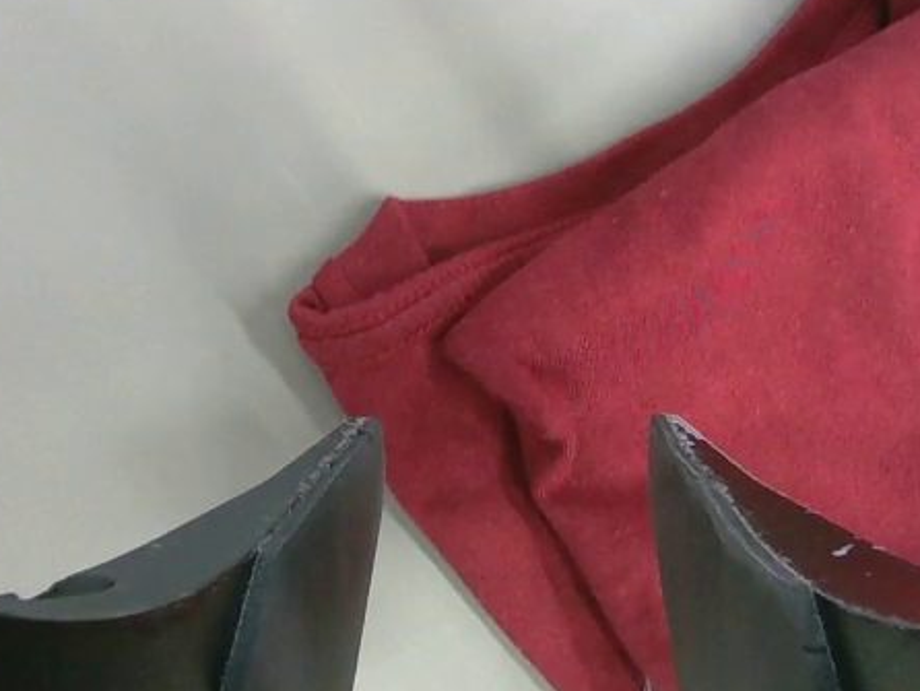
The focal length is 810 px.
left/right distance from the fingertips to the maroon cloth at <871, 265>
Approximately 3.6 inches to the right.

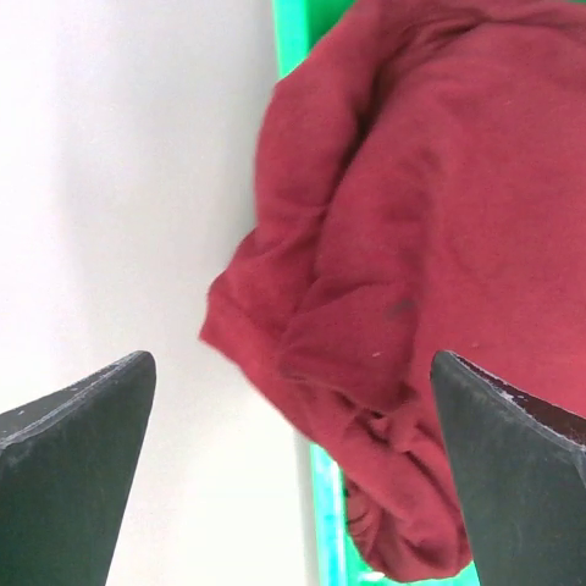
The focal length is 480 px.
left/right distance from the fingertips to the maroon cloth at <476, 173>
Approximately 3.4 inches to the right.

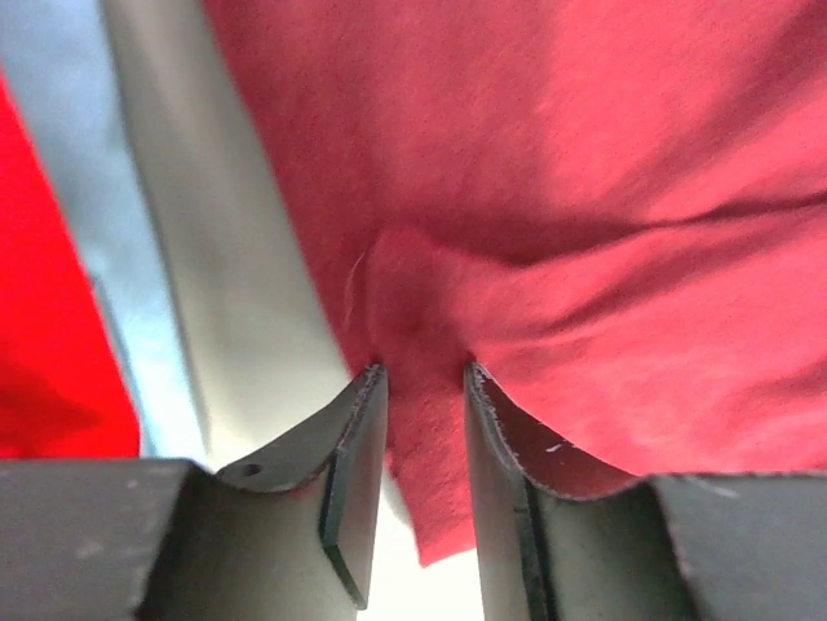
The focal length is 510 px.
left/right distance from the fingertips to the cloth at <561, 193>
Approximately 1.4 inches to the right.

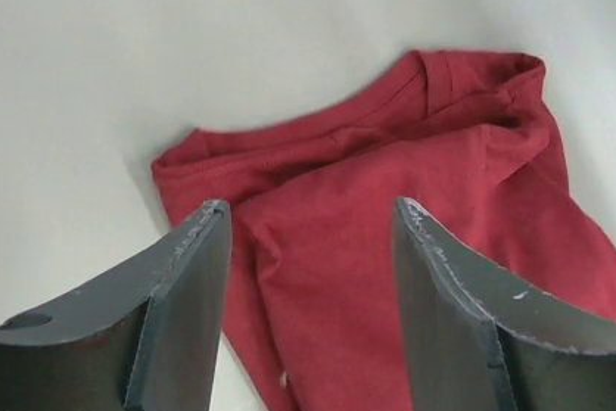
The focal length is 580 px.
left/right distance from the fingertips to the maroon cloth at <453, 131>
Approximately 3.5 inches to the right.

